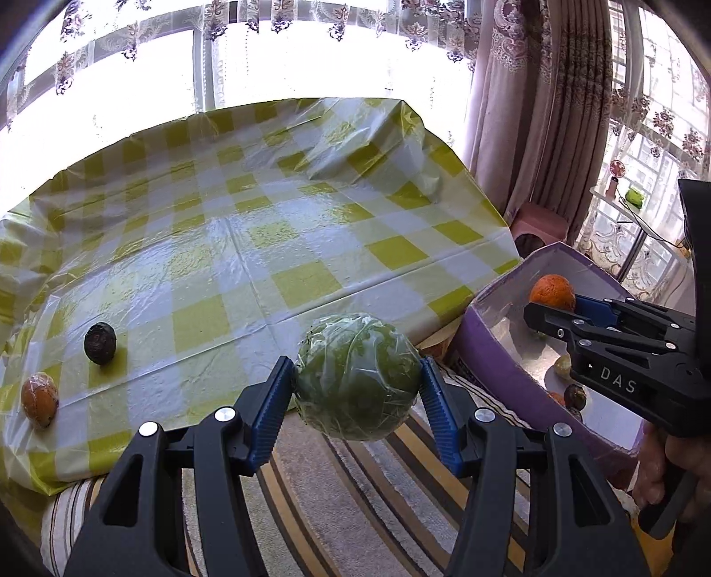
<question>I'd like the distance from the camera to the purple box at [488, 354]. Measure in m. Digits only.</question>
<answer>0.222</answer>
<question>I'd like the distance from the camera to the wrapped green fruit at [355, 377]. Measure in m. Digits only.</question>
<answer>0.091</answer>
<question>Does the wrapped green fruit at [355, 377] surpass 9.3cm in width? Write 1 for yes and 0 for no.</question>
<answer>0</answer>
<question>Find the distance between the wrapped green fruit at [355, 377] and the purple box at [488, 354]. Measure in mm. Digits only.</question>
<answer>179</answer>
